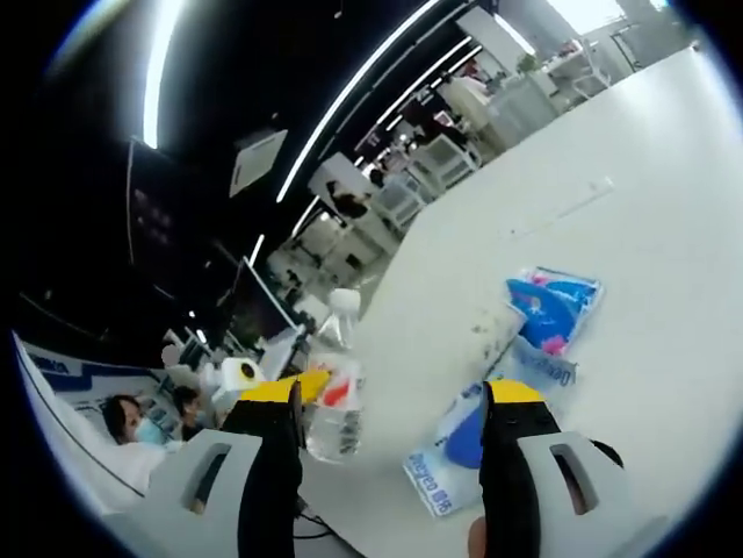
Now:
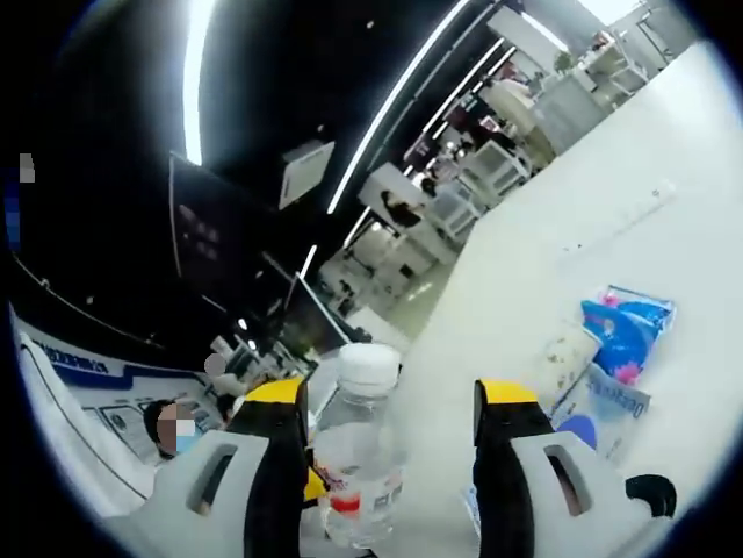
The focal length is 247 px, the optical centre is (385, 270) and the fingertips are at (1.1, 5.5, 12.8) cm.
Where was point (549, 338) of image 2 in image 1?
[475, 312]
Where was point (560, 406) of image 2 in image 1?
[489, 375]
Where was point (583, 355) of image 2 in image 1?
[507, 327]
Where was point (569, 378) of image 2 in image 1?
[494, 348]
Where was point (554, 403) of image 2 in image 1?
[484, 373]
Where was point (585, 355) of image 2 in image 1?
[510, 327]
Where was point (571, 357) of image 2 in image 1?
[494, 327]
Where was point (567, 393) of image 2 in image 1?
[495, 363]
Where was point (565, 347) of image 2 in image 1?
[489, 318]
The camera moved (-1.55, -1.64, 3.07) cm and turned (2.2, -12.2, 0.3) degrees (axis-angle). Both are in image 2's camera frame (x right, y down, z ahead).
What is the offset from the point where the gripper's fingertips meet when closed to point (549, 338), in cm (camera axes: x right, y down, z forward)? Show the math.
Same point in image 1: (475, 312)
Lens distortion: too large to triangulate
Depth ≈ 23.2 cm
Right of the camera ≈ 19.1 cm
Down from the camera ≈ 7.9 cm
From the fingertips = (right, down, depth) − fingertips = (19.1, 7.9, 23.2) − (1.1, 5.5, 12.8) = (18.0, 2.4, 10.4) cm
Between the fingers? no
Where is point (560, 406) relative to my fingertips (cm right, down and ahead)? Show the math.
Same point in image 1: (489, 375)
Lens distortion: too large to triangulate
Depth ≈ 19.3 cm
Right of the camera ≈ 19.6 cm
Down from the camera ≈ 15.3 cm
From the fingertips = (right, down, depth) − fingertips = (19.6, 15.3, 19.3) − (1.1, 5.5, 12.8) = (18.5, 9.8, 6.5) cm
Between the fingers? no
